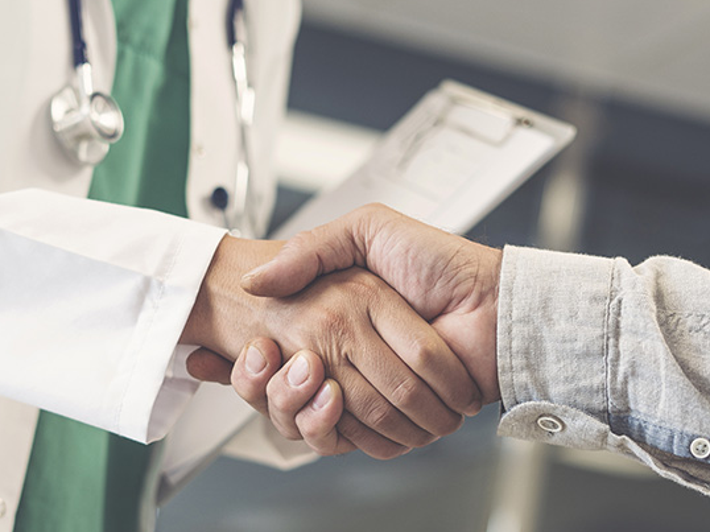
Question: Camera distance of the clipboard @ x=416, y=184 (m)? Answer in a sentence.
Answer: In camera coordinates, the clipboard @ x=416, y=184 has a depth of 0.785 m.

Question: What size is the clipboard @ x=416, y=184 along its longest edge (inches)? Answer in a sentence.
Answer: The estimated length of the clipboard @ x=416, y=184 is 12.6 in.

